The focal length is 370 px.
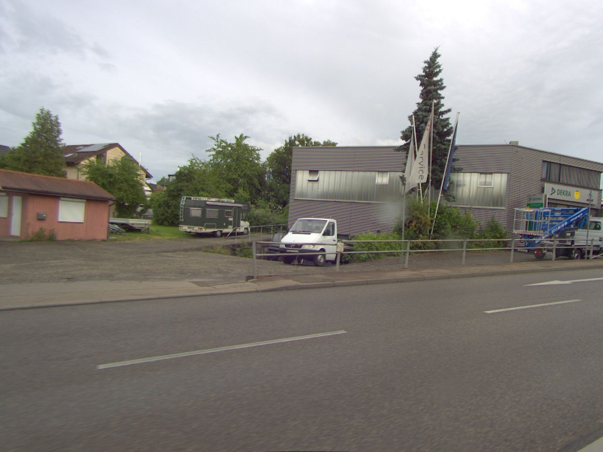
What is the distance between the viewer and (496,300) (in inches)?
290

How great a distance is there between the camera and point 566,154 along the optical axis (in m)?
28.0

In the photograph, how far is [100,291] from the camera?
7312mm

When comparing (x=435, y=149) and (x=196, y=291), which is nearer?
(x=196, y=291)

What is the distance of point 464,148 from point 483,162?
65.7 inches

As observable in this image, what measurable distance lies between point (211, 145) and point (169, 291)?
47405 millimetres

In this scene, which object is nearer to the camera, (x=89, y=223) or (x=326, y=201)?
(x=89, y=223)

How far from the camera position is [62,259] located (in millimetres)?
12660

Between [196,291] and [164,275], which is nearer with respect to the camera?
[196,291]

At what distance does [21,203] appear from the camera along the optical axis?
18.8 meters

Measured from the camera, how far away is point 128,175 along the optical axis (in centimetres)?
4615

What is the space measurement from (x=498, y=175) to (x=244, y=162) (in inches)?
1288

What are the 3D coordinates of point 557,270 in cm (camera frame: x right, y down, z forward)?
(868, 144, 1238)

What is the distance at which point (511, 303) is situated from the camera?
6.96 metres

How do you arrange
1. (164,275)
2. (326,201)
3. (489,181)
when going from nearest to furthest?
(164,275)
(489,181)
(326,201)

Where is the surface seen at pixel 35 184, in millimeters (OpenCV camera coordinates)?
(-13101, -1962, 18689)

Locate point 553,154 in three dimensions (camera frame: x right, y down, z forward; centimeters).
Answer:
(1874, -509, 2716)

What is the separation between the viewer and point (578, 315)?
6.15 m

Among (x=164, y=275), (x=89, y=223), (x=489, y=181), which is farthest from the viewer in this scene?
(x=489, y=181)

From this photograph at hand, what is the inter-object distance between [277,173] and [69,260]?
42.0 meters

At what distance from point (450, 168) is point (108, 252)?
64.8 feet

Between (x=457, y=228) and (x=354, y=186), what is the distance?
393 inches

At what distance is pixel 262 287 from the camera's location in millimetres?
8027
